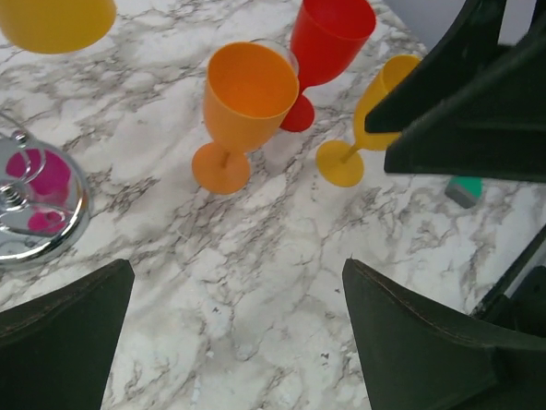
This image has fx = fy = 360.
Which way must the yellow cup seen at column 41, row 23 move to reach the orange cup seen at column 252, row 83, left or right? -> Right
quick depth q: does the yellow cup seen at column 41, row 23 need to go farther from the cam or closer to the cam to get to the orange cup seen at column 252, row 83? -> Farther
